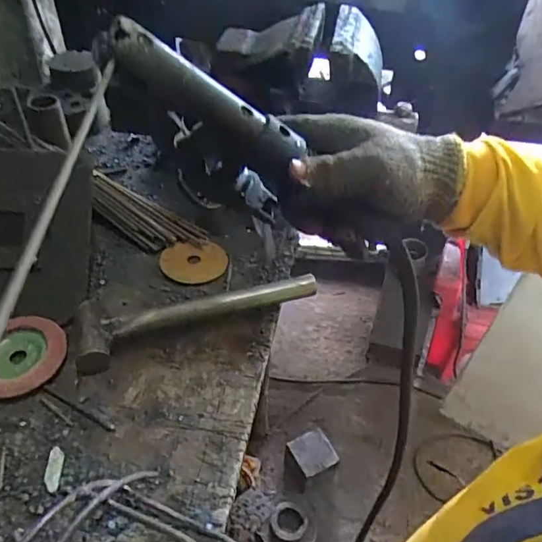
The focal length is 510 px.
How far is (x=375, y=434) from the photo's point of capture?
53.73 inches

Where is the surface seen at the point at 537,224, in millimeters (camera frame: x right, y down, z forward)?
(187, -32, 358)

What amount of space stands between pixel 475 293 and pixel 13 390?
121.2 centimetres

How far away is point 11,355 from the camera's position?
19.00 inches

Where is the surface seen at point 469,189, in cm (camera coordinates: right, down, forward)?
(13.8, -5.6, 35.3)

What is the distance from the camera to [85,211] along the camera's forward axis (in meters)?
0.534

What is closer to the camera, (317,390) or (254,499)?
(254,499)

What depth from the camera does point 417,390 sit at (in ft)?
4.660

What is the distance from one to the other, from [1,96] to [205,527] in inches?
28.05

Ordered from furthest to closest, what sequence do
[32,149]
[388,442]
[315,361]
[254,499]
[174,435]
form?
[315,361]
[388,442]
[254,499]
[32,149]
[174,435]

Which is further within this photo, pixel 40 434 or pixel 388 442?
pixel 388 442

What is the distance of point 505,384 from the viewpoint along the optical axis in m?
1.257

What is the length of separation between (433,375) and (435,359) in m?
0.053

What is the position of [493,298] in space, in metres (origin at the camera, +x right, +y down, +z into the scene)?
(0.600, 0.075, 1.377)

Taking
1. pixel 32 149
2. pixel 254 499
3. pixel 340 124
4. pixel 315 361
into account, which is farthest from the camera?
pixel 315 361

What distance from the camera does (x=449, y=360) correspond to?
4.730 ft

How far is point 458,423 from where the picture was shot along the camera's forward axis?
1.356 m

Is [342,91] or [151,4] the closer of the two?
[342,91]

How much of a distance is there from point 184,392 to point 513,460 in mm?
276

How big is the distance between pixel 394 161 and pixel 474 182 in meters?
0.066

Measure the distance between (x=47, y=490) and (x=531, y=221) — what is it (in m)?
0.413

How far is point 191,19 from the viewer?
3.776ft

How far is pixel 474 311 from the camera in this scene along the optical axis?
136.6 centimetres
